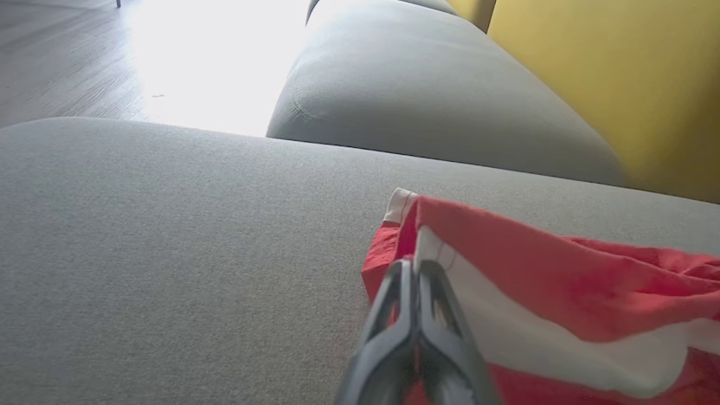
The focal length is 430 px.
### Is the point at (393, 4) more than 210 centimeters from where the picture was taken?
no

